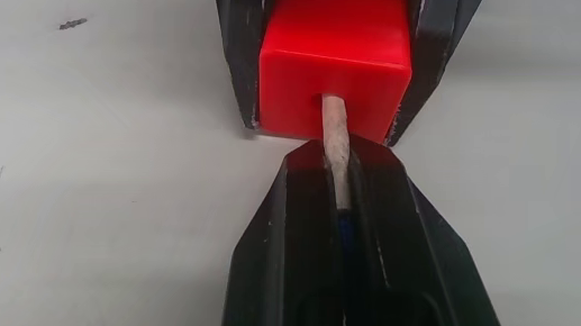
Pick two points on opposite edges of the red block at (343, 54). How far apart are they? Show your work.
Actual size ≈ 2.9 cm
Opposite edges: (263, 44), (410, 63)
Size in the image = √((410 − 263)² + (63 − 44)²) = 148 px
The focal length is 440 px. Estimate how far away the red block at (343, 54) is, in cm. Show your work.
Distance from the camera = focal length × actual size ÷ size in the image = 440 × 2.9 ÷ 148 = 8.6 cm
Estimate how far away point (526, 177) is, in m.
0.102
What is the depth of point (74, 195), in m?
0.097
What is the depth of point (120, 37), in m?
0.121
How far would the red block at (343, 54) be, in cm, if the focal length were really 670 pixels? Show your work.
Distance from the camera = focal length × actual size ÷ size in the image = 670 × 2.9 ÷ 148 = 13.1 cm
